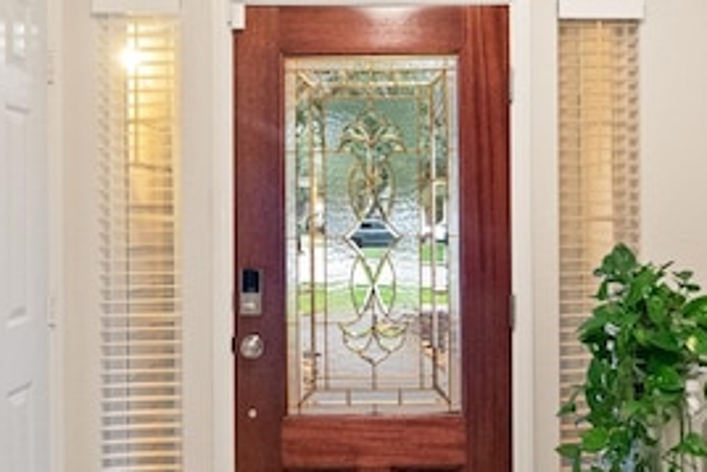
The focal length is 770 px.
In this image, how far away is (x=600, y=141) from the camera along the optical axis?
2604 mm

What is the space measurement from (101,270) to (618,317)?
1670mm

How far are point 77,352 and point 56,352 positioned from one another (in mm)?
104

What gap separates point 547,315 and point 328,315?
74 cm

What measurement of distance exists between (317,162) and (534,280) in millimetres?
833

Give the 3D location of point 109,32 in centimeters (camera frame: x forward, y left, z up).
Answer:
(263, 81, 69)

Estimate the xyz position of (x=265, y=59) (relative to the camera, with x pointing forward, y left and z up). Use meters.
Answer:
(2.60, 0.29, 0.60)

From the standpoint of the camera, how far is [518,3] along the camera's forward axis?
2541mm

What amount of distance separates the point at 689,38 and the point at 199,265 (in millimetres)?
1832

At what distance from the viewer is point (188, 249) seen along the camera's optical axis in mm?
2635

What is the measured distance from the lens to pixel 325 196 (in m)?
2.63

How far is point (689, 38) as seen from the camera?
8.33 ft

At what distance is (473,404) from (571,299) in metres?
0.49

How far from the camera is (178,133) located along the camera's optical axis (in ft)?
8.60

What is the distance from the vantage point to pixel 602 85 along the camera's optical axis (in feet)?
8.52

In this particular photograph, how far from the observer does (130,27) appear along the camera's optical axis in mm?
2632

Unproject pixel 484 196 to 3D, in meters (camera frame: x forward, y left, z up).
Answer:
(2.58, -0.45, 0.14)

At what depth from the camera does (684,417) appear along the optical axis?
214cm
